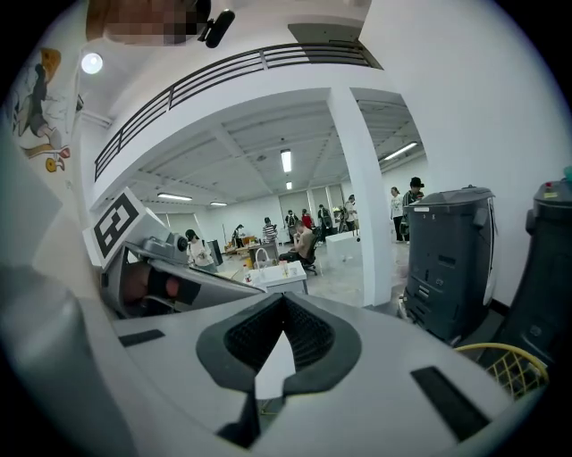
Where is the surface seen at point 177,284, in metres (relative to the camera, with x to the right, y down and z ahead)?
(-0.099, 0.051, 0.099)

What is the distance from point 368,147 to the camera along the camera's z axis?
1.083m

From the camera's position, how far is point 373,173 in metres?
1.110

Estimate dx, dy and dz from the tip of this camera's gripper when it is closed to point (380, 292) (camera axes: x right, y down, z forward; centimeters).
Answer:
(105.0, 65.5, 112.5)

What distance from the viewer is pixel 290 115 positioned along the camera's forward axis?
171.6cm

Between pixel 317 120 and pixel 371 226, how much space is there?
1.976 meters

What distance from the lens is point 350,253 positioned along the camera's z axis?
121.50 inches

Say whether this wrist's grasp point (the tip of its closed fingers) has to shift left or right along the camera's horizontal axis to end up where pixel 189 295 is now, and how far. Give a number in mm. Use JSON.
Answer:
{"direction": "left", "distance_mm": 84}

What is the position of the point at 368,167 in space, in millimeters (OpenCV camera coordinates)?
(789, -583, 1106)

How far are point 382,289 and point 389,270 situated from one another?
22.5cm

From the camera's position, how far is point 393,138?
8.194 feet

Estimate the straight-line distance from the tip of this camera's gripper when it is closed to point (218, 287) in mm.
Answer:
54

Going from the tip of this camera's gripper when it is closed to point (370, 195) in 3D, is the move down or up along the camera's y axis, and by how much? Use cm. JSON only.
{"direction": "up", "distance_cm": 35.9}

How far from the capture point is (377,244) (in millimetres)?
1179

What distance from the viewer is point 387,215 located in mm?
1144

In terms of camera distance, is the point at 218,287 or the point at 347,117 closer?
the point at 218,287

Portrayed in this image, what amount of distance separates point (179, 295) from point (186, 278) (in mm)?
24

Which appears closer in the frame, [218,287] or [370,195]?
[218,287]

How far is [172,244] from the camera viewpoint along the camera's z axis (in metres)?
0.139

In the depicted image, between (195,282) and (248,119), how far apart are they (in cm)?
233.8

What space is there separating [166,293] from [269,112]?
7.553 feet

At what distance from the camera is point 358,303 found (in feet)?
5.467

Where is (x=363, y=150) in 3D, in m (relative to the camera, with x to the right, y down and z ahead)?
(0.745, -0.752, 1.090)

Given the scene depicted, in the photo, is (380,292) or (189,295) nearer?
(189,295)

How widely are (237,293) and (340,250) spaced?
3314 mm
